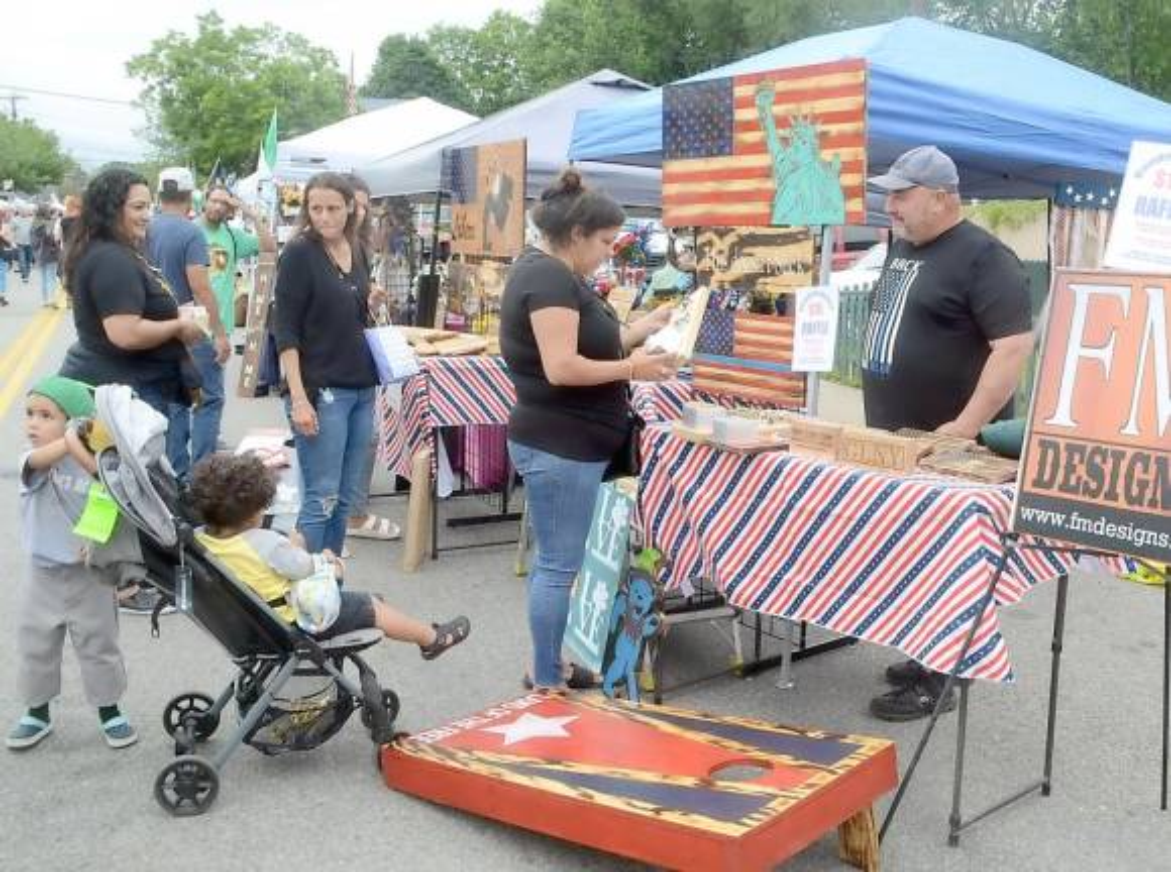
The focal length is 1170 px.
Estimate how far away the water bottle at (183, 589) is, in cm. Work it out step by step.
Edges: (182, 566), (184, 613)
Real size ≈ 13.7 cm
Apparent size = √((184 − 182)² + (613 − 566)²) = 47 px
Depth = focal length × real size / apparent size = 1170 × 13.7 / 47 = 341.0 cm
